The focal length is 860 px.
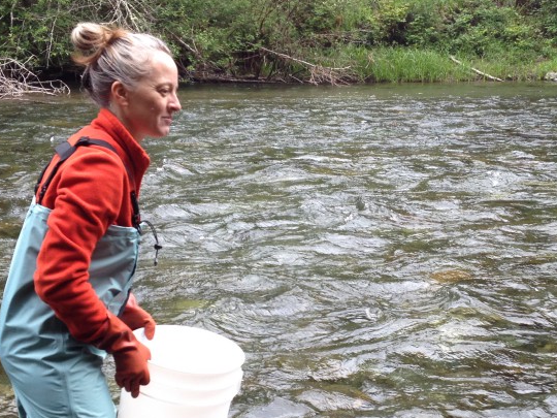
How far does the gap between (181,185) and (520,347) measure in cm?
464

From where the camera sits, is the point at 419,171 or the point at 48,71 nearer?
the point at 419,171

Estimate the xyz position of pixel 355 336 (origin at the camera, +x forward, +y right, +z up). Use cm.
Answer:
(443, 40, -66)

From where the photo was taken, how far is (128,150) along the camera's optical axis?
2320 millimetres

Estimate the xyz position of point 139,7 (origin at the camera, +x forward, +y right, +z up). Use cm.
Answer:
(1655, -259, 375)

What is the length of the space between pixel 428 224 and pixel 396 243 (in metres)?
0.62

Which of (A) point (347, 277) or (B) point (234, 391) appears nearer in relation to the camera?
(B) point (234, 391)

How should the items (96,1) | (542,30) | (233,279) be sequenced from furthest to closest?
1. (542,30)
2. (96,1)
3. (233,279)

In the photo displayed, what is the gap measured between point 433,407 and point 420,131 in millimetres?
8391

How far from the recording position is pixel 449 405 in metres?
3.62

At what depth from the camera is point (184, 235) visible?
21.2 feet

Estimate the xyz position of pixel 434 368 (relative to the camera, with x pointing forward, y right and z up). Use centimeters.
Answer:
(401, 74, -75)

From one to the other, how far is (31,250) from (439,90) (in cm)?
1680

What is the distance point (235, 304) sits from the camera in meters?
4.91

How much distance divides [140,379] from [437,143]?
8.75 meters

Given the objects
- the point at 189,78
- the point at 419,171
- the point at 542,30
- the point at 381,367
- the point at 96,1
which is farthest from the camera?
the point at 542,30

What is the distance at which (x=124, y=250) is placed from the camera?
2306 mm

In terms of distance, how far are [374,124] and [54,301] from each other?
1066cm

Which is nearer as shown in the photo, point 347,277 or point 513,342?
point 513,342

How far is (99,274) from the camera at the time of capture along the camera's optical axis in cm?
230

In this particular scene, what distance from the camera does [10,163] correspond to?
9.09m

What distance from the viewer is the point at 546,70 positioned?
21.8 metres

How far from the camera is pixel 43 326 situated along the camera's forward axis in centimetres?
218
